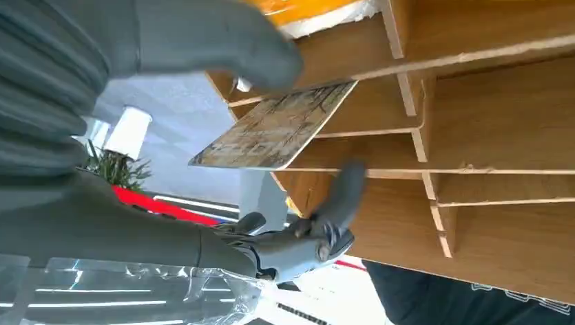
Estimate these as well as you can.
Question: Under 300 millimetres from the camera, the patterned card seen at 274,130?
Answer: yes

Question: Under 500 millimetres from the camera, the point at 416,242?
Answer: yes

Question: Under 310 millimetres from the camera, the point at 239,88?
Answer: yes

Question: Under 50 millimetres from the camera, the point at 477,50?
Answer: no

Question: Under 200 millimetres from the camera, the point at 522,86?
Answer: yes

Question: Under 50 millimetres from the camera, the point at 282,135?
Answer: no

